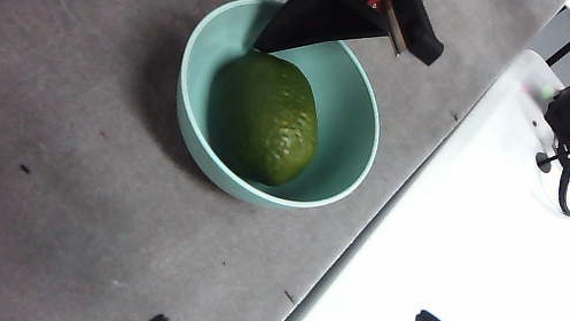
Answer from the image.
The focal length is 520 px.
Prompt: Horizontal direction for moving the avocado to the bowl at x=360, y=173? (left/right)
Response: right

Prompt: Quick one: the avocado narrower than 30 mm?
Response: No

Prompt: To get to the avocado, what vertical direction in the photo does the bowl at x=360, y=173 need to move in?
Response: up

